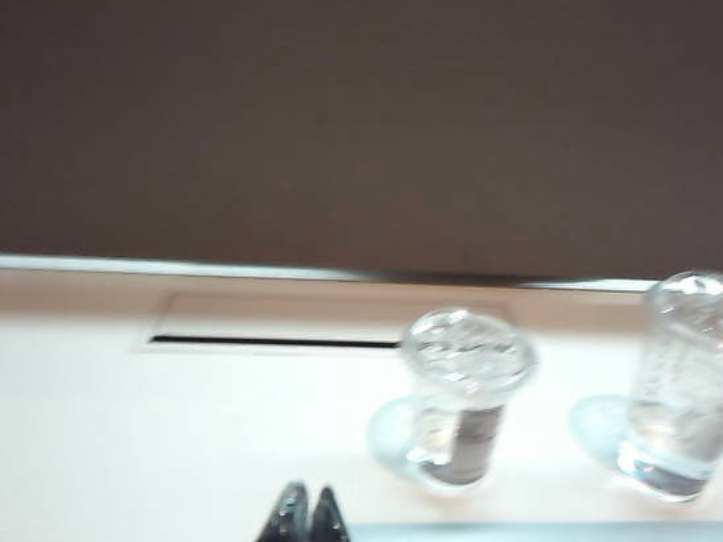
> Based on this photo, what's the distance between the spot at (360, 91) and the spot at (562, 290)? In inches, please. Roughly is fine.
That's roughly 14 inches.
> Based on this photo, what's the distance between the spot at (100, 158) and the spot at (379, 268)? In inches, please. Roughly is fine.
That's roughly 13 inches.
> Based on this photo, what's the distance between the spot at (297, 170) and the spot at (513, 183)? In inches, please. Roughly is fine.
That's roughly 9 inches.
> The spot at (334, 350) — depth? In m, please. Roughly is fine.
About 0.59 meters.
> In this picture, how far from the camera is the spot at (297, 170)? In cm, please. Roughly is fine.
Looks like 65 centimeters.
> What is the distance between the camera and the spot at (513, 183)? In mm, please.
Around 660 millimeters.
